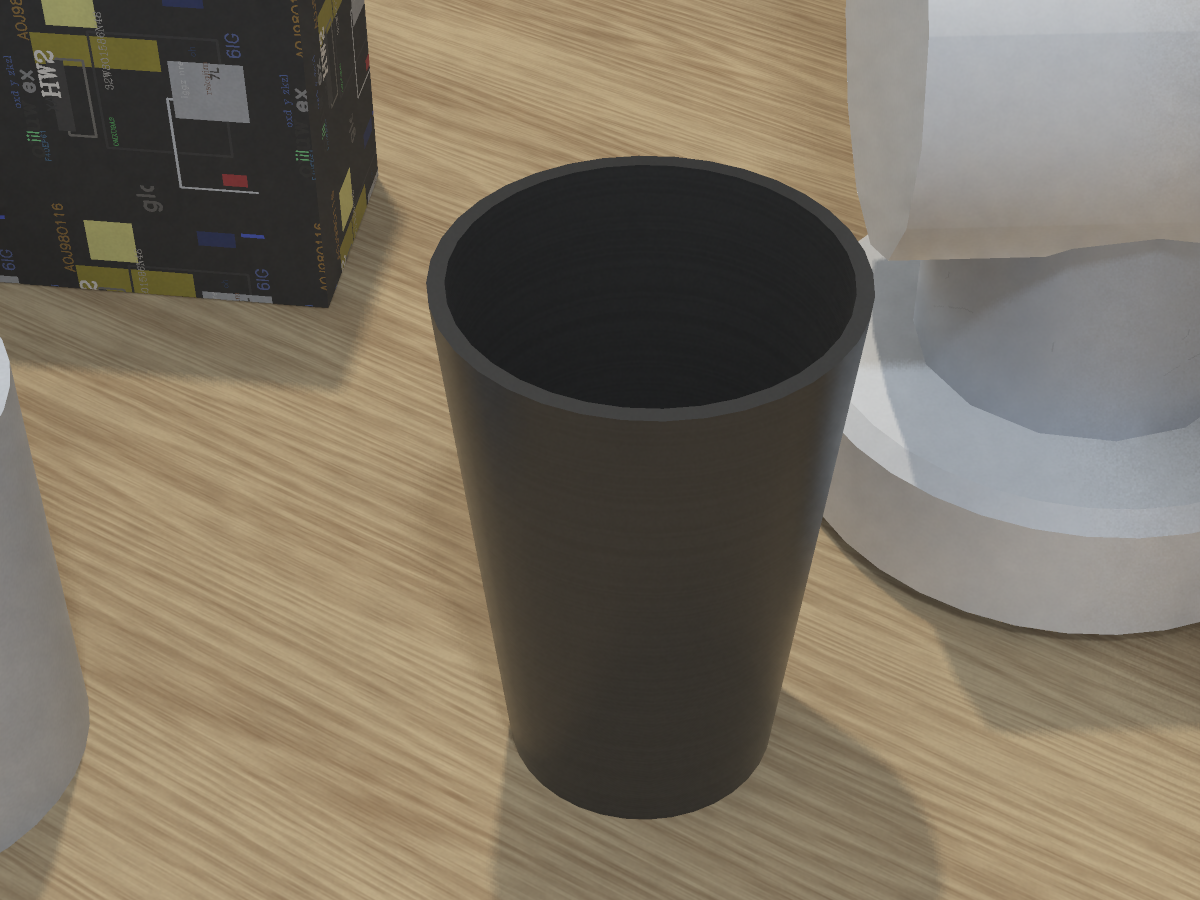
Q1. Looking at this photo, what's the depth of point (789, 623)?
A1. ~374 millimeters.

Q2. Tell me the distance from the viewpoint to the cup at (646, 506).
A2. ~330 millimeters.

Q3. how far away is point (1174, 596) from the camera in this shot
A3. ~420 millimeters.

